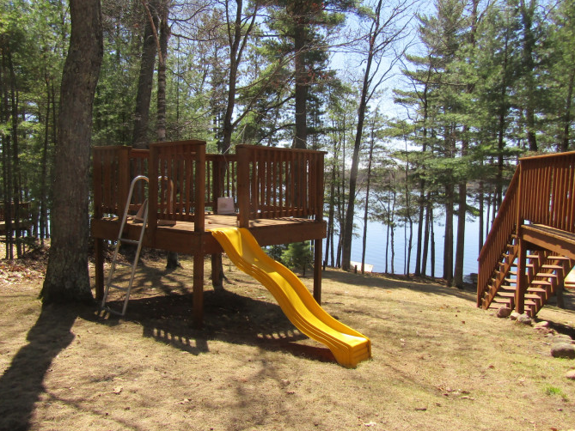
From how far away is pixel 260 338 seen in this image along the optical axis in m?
5.00

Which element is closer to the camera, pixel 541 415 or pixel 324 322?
pixel 541 415

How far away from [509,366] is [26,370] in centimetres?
461

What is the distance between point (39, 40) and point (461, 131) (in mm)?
15840

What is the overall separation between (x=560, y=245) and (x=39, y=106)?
14678 mm

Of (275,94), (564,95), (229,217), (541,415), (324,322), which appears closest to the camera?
(541,415)

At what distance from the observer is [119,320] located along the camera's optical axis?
504 cm

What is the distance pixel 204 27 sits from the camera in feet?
31.4

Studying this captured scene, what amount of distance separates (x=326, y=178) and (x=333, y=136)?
2.73 meters

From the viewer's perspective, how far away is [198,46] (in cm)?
1017

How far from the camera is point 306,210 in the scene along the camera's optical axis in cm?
628

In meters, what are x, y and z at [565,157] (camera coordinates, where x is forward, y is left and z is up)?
(5.96, -3.87, 0.81)

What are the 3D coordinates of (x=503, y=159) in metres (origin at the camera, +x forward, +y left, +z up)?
(16.06, -8.16, 2.14)

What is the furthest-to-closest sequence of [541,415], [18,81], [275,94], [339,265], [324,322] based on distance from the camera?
[339,265] > [275,94] > [18,81] > [324,322] > [541,415]

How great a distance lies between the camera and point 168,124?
1077 centimetres

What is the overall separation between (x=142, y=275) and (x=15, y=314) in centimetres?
384

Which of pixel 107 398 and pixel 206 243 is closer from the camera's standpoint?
pixel 107 398

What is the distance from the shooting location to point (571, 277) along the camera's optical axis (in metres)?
18.9

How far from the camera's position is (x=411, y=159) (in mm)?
21559

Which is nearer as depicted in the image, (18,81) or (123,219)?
(123,219)

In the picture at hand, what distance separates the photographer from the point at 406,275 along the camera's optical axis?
2648cm

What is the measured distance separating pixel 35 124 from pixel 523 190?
50.0 feet

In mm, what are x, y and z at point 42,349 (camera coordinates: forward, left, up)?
(3810, 2329, -1271)
